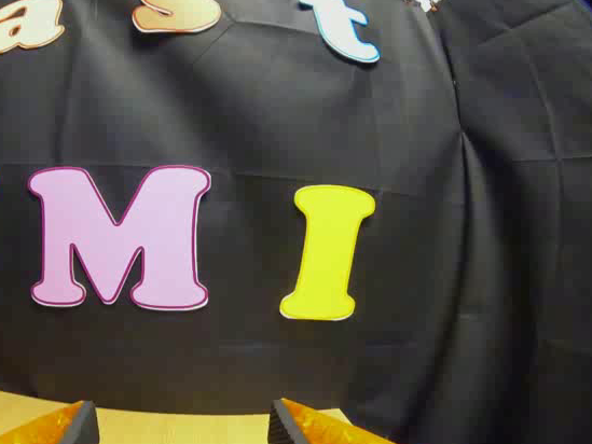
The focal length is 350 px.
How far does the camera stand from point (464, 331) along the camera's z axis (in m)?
0.704

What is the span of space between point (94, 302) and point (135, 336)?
119 millimetres

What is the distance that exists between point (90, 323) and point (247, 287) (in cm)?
33.9

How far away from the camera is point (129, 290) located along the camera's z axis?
604 millimetres

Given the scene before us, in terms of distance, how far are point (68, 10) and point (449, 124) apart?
38.01 inches

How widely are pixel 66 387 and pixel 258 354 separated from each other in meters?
0.455

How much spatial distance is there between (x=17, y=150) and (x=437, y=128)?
96.1 centimetres

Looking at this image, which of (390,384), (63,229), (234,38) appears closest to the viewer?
(63,229)

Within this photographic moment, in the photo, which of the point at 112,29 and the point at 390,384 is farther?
the point at 390,384

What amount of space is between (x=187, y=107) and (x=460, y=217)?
0.694m

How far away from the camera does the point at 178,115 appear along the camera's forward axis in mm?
620

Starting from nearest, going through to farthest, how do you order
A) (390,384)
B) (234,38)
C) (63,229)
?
1. (63,229)
2. (234,38)
3. (390,384)

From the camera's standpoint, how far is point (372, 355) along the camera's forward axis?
2.482 ft

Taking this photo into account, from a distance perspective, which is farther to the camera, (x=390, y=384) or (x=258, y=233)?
(x=390, y=384)

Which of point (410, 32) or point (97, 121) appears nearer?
point (97, 121)

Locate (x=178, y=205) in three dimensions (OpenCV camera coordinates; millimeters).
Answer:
(-220, -38, 626)

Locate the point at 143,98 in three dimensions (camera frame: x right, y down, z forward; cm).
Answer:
(-27.6, -28.4, 59.4)

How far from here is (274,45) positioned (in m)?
0.686

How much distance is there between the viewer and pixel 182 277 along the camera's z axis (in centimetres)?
63.5

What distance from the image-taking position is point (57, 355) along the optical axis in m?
0.558

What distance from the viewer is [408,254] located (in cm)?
77.1

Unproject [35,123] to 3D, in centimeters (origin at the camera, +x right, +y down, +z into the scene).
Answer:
(-49.5, -24.7, 52.3)

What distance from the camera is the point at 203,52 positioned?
633mm
